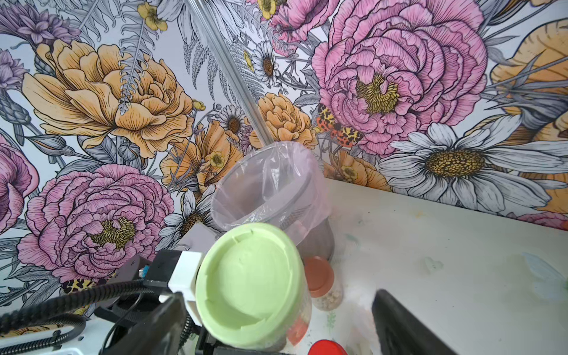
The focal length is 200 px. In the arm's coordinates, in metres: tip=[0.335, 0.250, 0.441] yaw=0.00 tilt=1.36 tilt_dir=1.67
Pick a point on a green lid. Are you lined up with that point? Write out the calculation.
Green lid: pixel (251, 279)
Spot straight below the gripper: below the picture
Gap right in the picture ~ -0.040 m
Gap up in the picture ~ 0.032 m
Picture right, in the arm's axes = (cos(yaw), sin(yaw)) = (cos(0.00), sin(0.00)) = (1.000, 0.000)
Picture up, in the arm's axes = (-sin(yaw), cos(yaw)) = (0.000, 1.000)
Move = gap right * picture right + gap up * picture up = -0.040 * (1.000, 0.000) + 0.032 * (0.000, 1.000) = (-0.040, 0.032) m
New position = tip + move = (0.335, 0.250) + (-0.040, 0.032) = (0.295, 0.282) m
Length of the move = sqrt((-0.040)**2 + 0.032**2) = 0.051 m
Lined up (within 0.02 m)? 0.051 >= 0.02, so no
